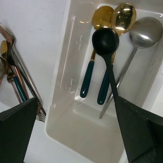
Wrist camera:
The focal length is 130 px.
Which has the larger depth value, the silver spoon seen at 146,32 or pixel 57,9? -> pixel 57,9
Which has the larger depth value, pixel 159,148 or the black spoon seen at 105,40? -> the black spoon seen at 105,40
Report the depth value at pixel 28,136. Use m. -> 0.123m
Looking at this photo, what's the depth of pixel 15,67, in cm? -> 35.3cm
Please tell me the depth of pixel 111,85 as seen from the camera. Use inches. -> 9.9in
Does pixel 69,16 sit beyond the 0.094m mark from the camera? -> yes
